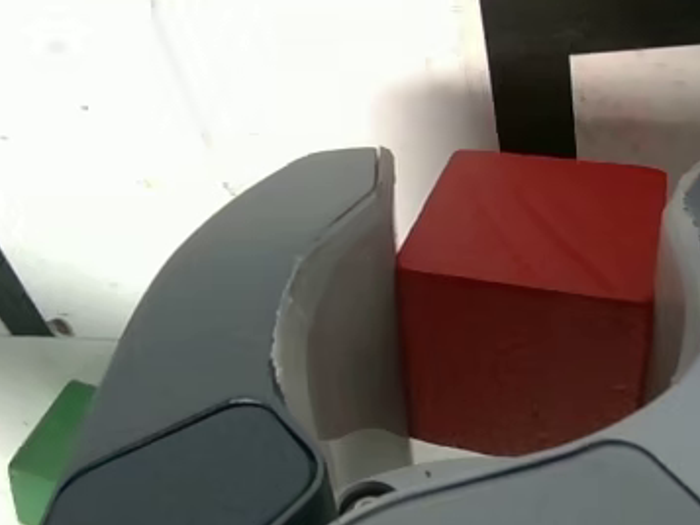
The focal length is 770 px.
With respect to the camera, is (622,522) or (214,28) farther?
(214,28)

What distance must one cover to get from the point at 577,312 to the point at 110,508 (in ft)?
0.225

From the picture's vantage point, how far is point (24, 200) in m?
0.242

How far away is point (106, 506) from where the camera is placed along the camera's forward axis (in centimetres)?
6.9

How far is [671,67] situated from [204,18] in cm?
10.8

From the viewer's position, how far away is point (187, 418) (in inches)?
2.99

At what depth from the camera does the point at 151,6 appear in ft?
0.610

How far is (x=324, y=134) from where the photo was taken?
0.195 metres

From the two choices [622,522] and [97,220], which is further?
[97,220]

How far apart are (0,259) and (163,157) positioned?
0.283 feet

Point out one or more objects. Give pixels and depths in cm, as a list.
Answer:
- red cube (530, 302): 11.1 cm

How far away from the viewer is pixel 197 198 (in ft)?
0.726

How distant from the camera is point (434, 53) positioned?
0.567 feet

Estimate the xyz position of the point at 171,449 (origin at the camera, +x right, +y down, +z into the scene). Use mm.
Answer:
(-17, 17, 73)

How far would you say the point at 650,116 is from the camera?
16.7 centimetres

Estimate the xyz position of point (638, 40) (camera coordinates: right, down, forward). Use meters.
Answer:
(0.061, -0.047, 0.158)

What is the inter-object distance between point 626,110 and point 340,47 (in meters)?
0.068

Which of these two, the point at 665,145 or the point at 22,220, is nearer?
the point at 665,145
